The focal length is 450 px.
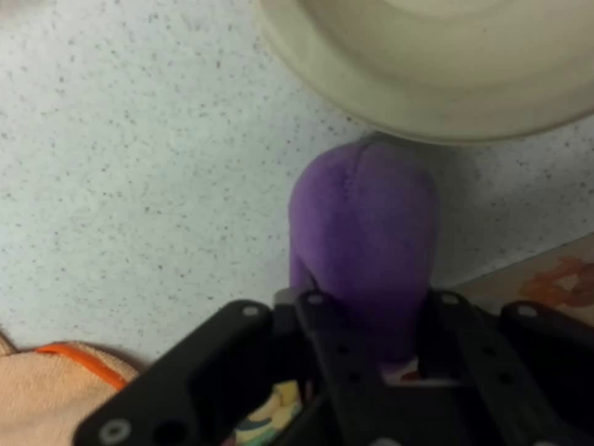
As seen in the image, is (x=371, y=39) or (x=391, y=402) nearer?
(x=391, y=402)

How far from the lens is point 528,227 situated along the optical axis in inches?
8.09

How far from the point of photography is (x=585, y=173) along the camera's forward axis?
195 millimetres

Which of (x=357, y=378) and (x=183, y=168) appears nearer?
(x=357, y=378)

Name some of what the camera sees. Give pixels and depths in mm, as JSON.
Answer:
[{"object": "purple plush toy", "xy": [365, 210], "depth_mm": 130}]

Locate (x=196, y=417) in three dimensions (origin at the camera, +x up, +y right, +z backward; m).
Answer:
(-0.038, -0.020, -0.087)

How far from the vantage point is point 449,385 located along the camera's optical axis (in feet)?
0.322

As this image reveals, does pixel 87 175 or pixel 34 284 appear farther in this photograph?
pixel 34 284

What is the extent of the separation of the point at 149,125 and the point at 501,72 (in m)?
0.128

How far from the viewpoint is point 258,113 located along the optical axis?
17.8 cm

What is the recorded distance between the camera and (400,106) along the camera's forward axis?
142 mm

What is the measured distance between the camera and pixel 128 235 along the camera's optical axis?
7.91 inches

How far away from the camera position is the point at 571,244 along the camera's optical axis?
207 mm

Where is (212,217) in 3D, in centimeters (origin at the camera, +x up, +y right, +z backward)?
(0.3, -3.7, -19.8)

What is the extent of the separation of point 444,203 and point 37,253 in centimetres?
18.5

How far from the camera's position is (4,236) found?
19.9 centimetres

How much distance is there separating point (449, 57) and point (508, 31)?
23mm

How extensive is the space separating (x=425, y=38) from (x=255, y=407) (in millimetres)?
131
